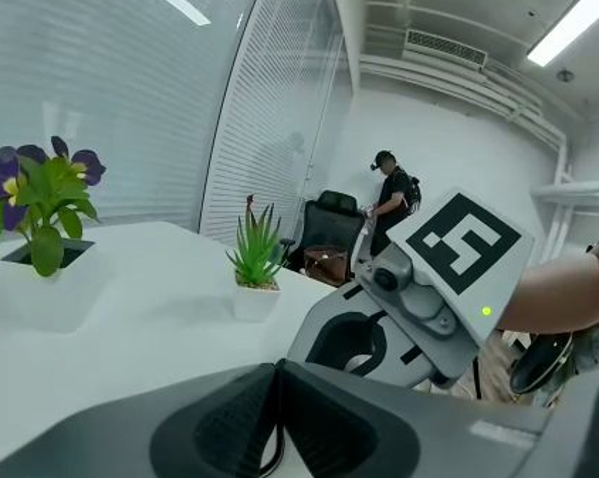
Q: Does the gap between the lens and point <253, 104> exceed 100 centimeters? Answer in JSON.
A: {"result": false}
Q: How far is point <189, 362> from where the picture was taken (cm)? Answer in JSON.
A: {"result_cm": 15}
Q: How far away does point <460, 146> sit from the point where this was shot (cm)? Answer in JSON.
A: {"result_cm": 239}
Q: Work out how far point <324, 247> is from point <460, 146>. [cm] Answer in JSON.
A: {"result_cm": 251}
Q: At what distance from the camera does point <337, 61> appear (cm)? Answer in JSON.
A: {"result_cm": 149}
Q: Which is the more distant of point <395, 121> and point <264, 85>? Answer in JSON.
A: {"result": "point <395, 121>"}
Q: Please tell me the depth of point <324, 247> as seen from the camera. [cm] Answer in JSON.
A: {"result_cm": 144}
